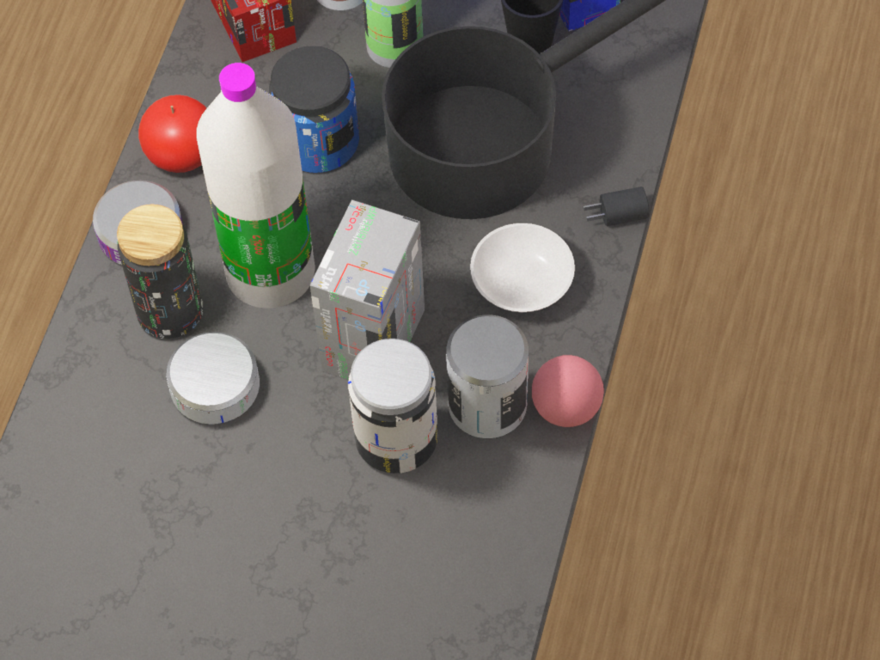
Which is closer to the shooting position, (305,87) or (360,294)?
(360,294)

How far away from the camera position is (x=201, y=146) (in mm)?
1838

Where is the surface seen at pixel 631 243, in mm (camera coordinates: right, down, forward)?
(188, -85, 2056)

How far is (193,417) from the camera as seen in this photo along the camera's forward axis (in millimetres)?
1955

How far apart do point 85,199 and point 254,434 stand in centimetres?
132.4

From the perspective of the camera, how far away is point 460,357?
1869 mm

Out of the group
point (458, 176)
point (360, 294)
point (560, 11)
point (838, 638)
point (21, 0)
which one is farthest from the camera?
point (21, 0)

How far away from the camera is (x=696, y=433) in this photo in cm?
297.1

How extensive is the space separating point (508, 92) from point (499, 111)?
24mm

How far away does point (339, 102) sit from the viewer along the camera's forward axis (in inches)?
79.75

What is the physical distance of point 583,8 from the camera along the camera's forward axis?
2.166 meters

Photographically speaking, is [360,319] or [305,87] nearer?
[360,319]

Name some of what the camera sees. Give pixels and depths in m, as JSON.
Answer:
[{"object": "jar", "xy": [160, 271], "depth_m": 1.903}, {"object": "bowl", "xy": [522, 267], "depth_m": 2.040}]

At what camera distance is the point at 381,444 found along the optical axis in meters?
1.882

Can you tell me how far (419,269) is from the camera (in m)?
1.948

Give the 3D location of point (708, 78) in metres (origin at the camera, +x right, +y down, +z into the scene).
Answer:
(0.423, -0.396, 3.286)

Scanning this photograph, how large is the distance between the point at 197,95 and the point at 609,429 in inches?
40.54

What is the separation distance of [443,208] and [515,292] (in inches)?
4.57
